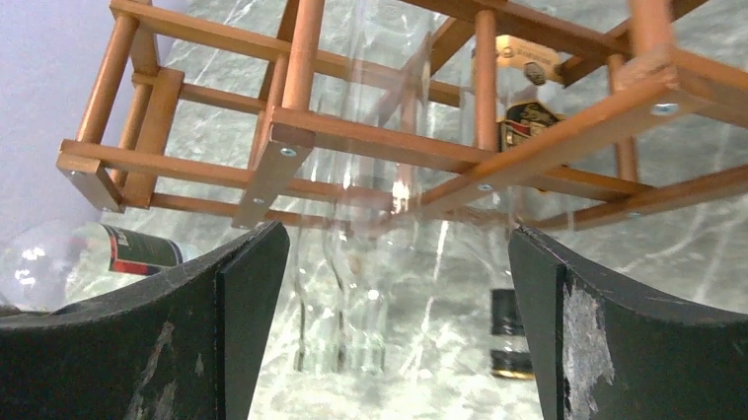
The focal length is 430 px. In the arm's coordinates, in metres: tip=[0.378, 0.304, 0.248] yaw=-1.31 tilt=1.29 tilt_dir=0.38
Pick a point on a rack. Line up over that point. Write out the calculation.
Rack: pixel (672, 84)
Where the gripper would land: (493, 293)
Gap right in the image ≈ 0.092 m
Gap up in the image ≈ 0.040 m
Image right, in the arm's axes = (cos(yaw), sin(yaw)) = (cos(-1.31), sin(-1.31)) = (0.258, -0.966)
Image up, in the arm's axes = (-sin(yaw), cos(yaw)) = (0.966, 0.258)
Move = gap right × image right + gap up × image up = 0.092 × (0.258, -0.966) + 0.040 × (0.966, 0.258) = (0.062, -0.079) m
Goal = tip + move = (0.378, 0.304) + (0.062, -0.079) = (0.440, 0.225) m
Length of the move = √(0.062² + (-0.079)²) = 0.100 m
Already lined up (within 0.02 m)? 0.100 ≥ 0.02, so no
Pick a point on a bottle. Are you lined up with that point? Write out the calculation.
Bottle: pixel (62, 254)
Where the gripper would land: (493, 293)
Gap right in the image ≈ -0.366 m
Gap up in the image ≈ 0.041 m
Image right, in the arm's axes = (cos(yaw), sin(yaw)) = (cos(-1.31), sin(-1.31)) = (0.258, -0.966)
Image up, in the arm's axes = (-sin(yaw), cos(yaw)) = (0.966, 0.258)
Move = gap right × image right + gap up × image up = -0.366 × (0.258, -0.966) + 0.041 × (0.966, 0.258) = (-0.055, 0.364) m
Goal = tip + move = (0.378, 0.304) + (-0.055, 0.364) = (0.323, 0.668) m
Length of the move = √((-0.055)² + 0.364²) = 0.368 m
Lined up (within 0.02 m)? 0.368 ≥ 0.02, so no
